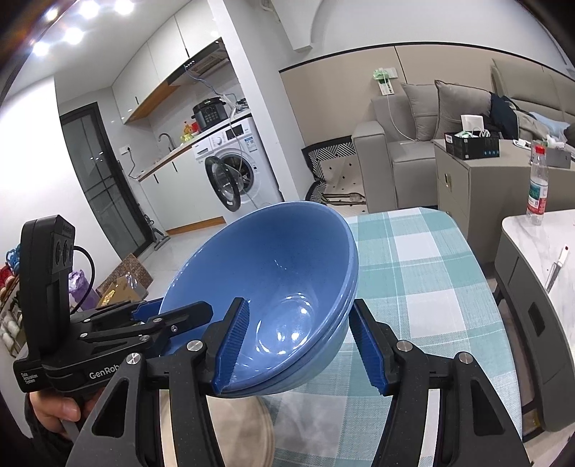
| Euclidean the surface at [187, 107]–the surface at [190, 183] | 99.6 centimetres |
| the surface at [159, 151] distance from viewpoint | 236.1 centimetres |
| the surface at [332, 317] depth estimate | 9.4 centimetres |
| distant one of the surface at [190, 183], the surface at [371, 234] | the surface at [190, 183] |
| straight-line distance the surface at [159, 151] to the surface at [332, 317] | 326.2 centimetres |
| 3D distance between the surface at [213, 248] and the surface at [371, 234] | 32.4 centimetres |
| nearer to lens (the surface at [245, 71] / the surface at [213, 248]) | the surface at [213, 248] |
| the surface at [187, 107] depth value | 190.6 centimetres |
